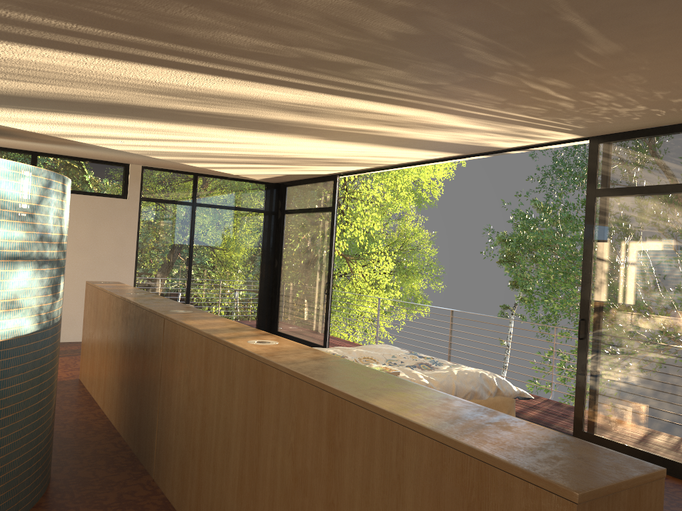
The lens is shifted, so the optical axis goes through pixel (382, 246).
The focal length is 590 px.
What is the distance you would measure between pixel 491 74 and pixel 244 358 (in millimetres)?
1493

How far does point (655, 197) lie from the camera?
432 centimetres

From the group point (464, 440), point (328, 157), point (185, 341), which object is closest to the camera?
point (464, 440)

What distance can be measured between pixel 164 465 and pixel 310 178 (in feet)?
19.3

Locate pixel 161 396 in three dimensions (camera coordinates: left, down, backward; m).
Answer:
(1.29, 0.88, -3.44)

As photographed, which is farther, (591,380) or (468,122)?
(591,380)

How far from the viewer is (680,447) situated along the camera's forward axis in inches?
160

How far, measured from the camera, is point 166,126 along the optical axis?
2.80 meters

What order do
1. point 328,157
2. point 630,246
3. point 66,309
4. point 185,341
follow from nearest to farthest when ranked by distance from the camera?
point 185,341 < point 630,246 < point 328,157 < point 66,309

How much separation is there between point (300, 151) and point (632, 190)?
2.54m

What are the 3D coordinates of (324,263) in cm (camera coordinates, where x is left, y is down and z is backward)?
(81, 23, -825)

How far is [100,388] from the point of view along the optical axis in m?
4.94

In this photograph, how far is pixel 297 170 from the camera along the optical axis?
6.64m

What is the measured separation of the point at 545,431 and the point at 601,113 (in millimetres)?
2351

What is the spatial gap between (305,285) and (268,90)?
6730mm

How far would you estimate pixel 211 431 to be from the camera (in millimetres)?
2733

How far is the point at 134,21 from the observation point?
50.1 inches

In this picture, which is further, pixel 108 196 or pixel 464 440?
pixel 108 196

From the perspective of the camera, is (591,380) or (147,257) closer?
(591,380)

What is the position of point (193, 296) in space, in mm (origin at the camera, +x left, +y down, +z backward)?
(2854, 752, -8898)

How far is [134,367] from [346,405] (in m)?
2.73

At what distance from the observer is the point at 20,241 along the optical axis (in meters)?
2.76

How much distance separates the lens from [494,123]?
3.49 meters
